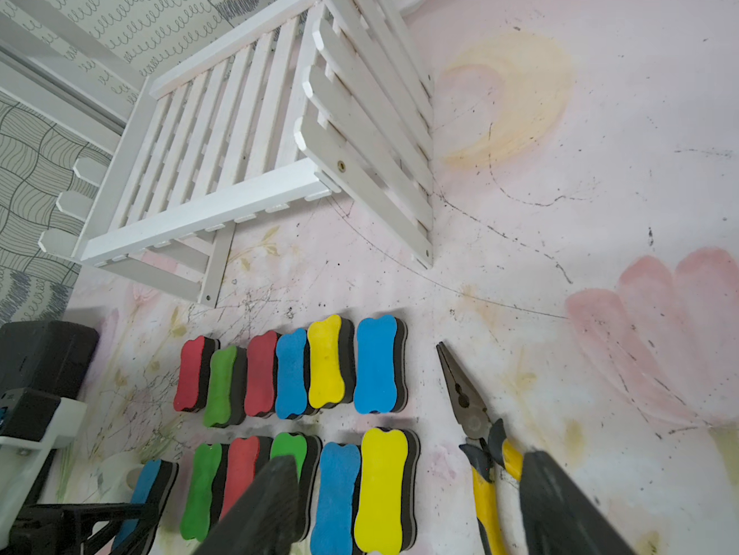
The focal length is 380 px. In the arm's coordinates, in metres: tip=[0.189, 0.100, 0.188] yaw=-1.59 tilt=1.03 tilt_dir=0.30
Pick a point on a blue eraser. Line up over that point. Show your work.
Blue eraser: pixel (144, 491)
Where the gripper would land: (538, 474)
Offset right in the image ≈ -0.338 m
Offset up in the image ≈ -0.018 m
Image right, in the arm's axes = (cos(yaw), sin(yaw)) = (cos(-1.59), sin(-1.59)) = (-0.019, -1.000)
Image up, in the arm's axes = (-sin(yaw), cos(yaw)) = (1.000, -0.019)
Move = offset right * image right + offset up * image up = -0.338 * (-0.019, -1.000) + (-0.018) * (1.000, -0.019) = (-0.012, 0.338) m
Target = tip + move = (0.189, 0.100) + (-0.012, 0.338) = (0.177, 0.438) m
Length of the move = sqrt((-0.012)^2 + 0.338^2) = 0.338 m
Lined up already (within 0.02 m)? 0.338 >= 0.02, so no
